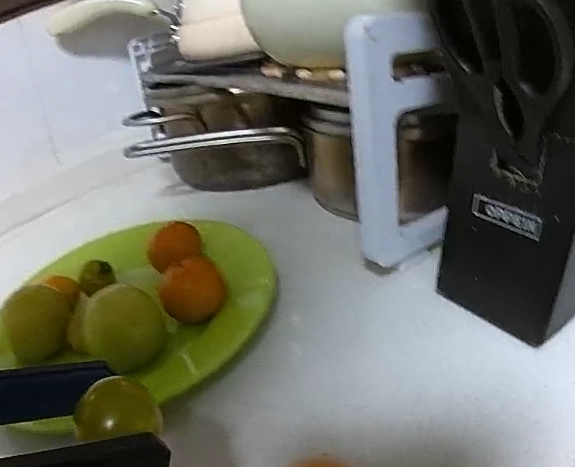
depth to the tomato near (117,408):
12.8 cm
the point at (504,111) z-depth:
21.7 cm
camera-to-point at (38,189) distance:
54.1 cm
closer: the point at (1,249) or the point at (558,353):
the point at (558,353)
